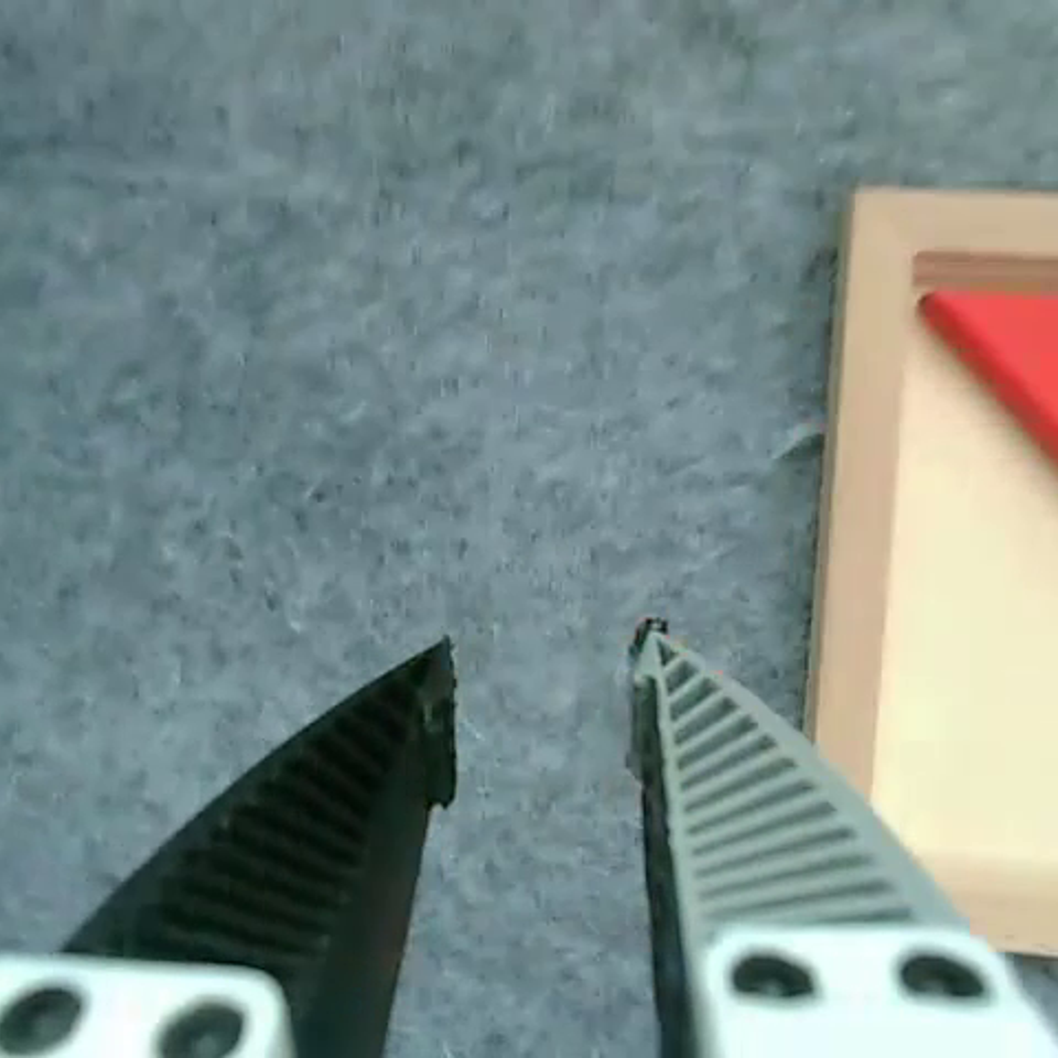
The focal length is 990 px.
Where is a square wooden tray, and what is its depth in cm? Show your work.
Pixel: (1012, 684)
Edge pixels: (1011, 195), (1011, 948)
Size in pixels = 948 - 195 = 753 px
Actual size ~ 11.8 cm
Distance from the camera = focal length * actual size / size in pixels = 990 * 11.8 / 753 = 15.5 cm
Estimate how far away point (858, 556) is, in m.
0.162
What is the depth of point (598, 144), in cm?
16.7
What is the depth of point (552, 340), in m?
0.169
